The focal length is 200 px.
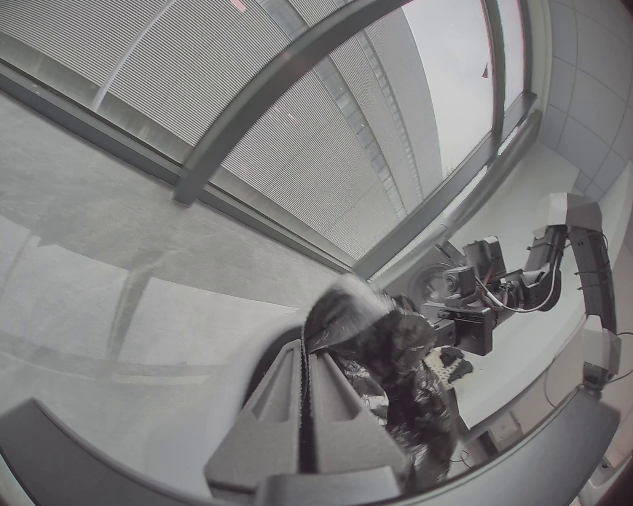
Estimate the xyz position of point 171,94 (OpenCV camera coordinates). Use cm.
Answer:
(-43.0, -47.6, 38.4)

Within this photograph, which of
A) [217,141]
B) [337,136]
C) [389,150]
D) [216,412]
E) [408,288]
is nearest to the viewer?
[216,412]

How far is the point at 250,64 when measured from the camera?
42.5cm

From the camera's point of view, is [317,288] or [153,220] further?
[317,288]

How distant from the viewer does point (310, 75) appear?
0.519 meters

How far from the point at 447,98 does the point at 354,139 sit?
27.87 inches

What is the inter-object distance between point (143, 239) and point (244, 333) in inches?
12.08

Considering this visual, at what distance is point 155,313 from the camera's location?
0.857 feet

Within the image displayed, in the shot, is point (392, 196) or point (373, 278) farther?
point (373, 278)

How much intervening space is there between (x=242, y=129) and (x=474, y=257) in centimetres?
60.6

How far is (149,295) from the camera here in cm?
27.2

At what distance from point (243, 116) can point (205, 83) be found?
7.61 inches

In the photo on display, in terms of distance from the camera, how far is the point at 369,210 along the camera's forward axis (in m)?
1.225

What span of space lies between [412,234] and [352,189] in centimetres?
71.5

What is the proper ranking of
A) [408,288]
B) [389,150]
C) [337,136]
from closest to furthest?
1. [337,136]
2. [389,150]
3. [408,288]

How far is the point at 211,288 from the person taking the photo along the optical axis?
0.414 m

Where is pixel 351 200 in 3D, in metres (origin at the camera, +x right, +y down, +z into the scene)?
(0.198, -0.293, 1.077)

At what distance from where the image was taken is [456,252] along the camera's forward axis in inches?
51.49

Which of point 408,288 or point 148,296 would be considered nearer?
point 148,296

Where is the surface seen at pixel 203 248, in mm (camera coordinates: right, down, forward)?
(-306, -9, 478)

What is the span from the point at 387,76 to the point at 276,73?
0.524 metres

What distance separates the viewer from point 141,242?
1.040 ft

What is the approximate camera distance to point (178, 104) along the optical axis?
0.414 metres
